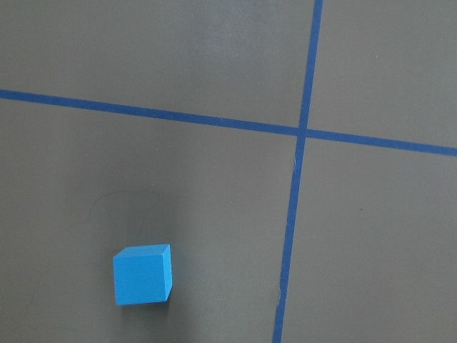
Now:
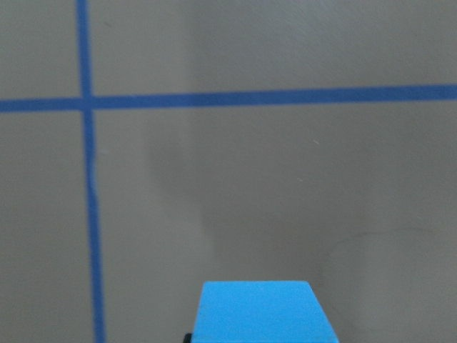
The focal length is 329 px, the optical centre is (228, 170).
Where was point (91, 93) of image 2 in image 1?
out of view
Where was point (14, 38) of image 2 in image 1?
out of view
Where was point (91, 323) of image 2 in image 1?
out of view
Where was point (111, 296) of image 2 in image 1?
out of view
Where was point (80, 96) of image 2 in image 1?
out of view
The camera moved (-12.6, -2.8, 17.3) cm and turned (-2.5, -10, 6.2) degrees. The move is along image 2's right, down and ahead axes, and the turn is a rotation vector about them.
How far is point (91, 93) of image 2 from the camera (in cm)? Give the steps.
Match in image 1: out of view, so can't triangulate
Estimated depth ~ 26.8 cm
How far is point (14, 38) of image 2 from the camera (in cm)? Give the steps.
Match in image 1: out of view, so can't triangulate
Estimated depth ~ 27.4 cm
